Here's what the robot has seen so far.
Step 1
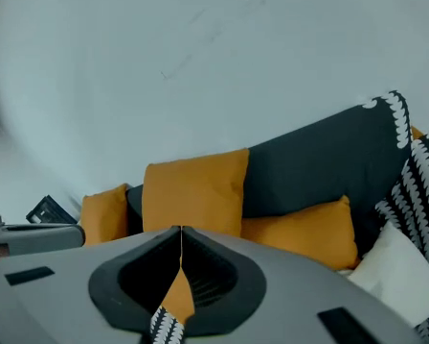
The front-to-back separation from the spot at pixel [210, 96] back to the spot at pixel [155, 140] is five inches.
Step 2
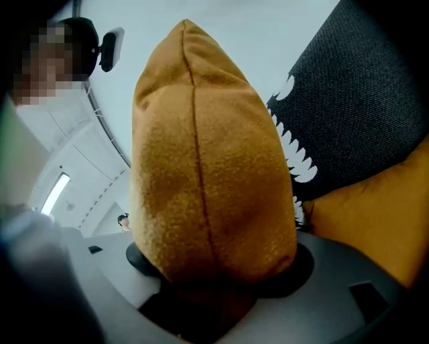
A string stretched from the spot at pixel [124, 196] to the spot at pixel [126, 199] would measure four inches.
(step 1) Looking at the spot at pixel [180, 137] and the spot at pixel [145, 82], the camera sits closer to the spot at pixel [145, 82].
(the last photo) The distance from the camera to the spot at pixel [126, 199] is eighty-four inches.
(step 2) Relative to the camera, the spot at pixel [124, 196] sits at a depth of eighty-four inches.
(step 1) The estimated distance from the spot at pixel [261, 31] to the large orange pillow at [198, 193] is sixteen inches.
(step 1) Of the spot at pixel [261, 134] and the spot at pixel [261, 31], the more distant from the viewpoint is the spot at pixel [261, 134].
